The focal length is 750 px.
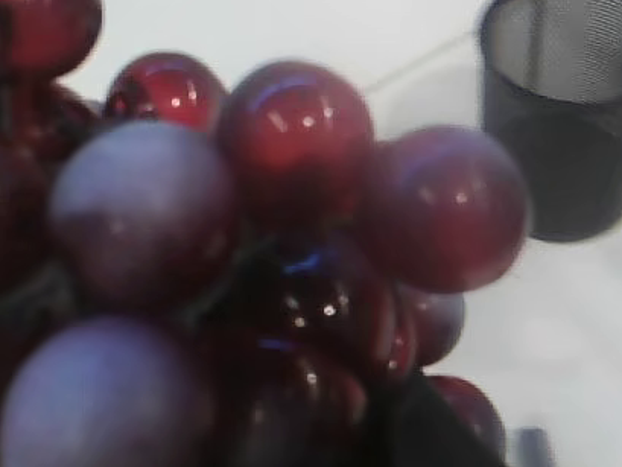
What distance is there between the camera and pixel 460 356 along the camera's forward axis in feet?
1.156

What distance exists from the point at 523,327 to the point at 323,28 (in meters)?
0.232

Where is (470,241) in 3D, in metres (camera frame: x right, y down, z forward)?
(0.018, 0.001, 0.083)

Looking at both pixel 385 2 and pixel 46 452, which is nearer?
pixel 46 452

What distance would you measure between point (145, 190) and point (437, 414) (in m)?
0.044

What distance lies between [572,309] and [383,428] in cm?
29.2

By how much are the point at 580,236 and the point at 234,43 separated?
9.65 inches

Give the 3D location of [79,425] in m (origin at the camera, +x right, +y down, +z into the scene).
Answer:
(-0.020, 0.017, 0.067)

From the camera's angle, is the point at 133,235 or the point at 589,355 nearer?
the point at 133,235

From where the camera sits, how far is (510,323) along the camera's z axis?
1.174 ft

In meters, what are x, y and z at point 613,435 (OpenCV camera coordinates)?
(0.128, 0.085, 0.326)

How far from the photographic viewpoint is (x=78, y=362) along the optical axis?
0.229 ft

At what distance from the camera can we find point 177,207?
77 millimetres

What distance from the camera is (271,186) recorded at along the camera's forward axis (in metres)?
0.087

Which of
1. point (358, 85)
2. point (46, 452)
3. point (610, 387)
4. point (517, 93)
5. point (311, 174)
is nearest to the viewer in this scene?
point (46, 452)

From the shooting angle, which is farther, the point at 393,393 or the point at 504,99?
the point at 504,99

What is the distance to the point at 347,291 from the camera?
88 millimetres

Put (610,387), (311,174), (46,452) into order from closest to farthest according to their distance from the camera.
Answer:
1. (46,452)
2. (311,174)
3. (610,387)

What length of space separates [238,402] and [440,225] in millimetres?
29

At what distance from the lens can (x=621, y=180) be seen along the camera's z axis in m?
0.336

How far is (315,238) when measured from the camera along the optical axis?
0.298 feet

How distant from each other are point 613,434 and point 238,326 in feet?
0.935

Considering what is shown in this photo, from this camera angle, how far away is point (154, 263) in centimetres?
7.7
